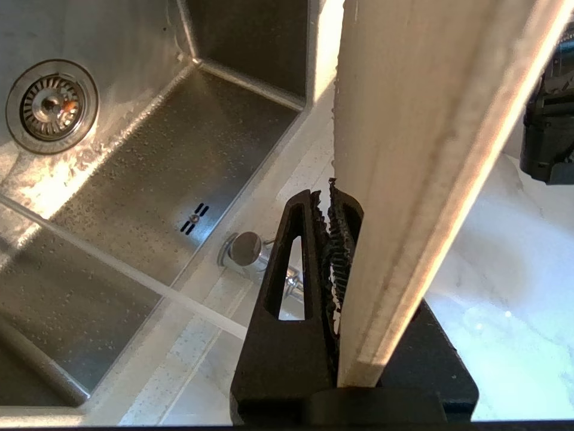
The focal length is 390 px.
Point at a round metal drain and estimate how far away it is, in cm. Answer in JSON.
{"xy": [52, 94], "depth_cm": 44.6}
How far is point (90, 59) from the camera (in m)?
0.467
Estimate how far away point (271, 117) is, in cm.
59.4
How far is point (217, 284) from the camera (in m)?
0.543
